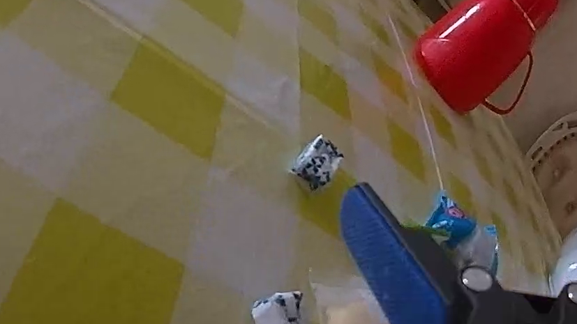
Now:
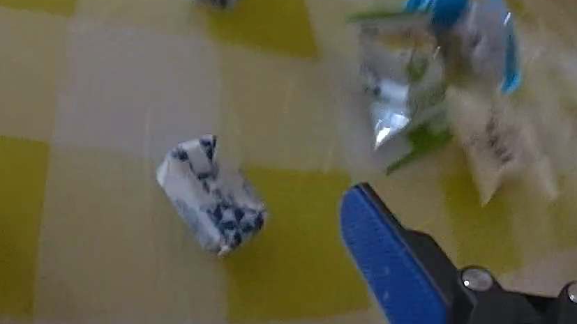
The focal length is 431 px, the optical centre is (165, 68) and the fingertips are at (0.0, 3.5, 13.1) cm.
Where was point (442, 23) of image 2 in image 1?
[451, 243]
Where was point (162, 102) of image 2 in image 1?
[263, 255]
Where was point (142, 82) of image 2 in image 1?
[252, 235]
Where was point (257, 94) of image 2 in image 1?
[322, 266]
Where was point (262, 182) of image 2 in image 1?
out of view
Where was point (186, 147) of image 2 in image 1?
[284, 296]
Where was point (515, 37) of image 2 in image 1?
[497, 263]
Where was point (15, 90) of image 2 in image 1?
[163, 211]
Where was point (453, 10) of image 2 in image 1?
[462, 233]
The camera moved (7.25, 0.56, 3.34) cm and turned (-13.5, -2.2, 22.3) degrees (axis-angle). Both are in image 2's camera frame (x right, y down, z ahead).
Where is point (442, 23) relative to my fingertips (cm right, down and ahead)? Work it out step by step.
In image 1: (451, 243)
Lens distortion: too large to triangulate
Depth by eye ~ 20.7 cm
Right of the camera ~ 15.8 cm
Down from the camera ~ -2.6 cm
Offset = (right, down, depth) - fingertips = (15.8, -2.6, 20.7) - (0.0, 3.5, 13.1) = (15.8, -6.1, 7.6) cm
Between the fingers? no
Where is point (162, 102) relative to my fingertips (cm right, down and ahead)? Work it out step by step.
In image 1: (263, 255)
Lens distortion: too large to triangulate
Depth by eye ~ 15.7 cm
Right of the camera = (x - centre x) * depth / focal length = (162 - 165) * 15.7 / 431 = -0.1 cm
Down from the camera = (y - centre y) * depth / focal length = (102 - 68) * 15.7 / 431 = 1.2 cm
Offset = (right, down, depth) - fingertips = (-0.1, 1.2, 15.7) - (0.0, 3.5, 13.1) = (-0.1, -2.3, 2.6) cm
Between the fingers? no
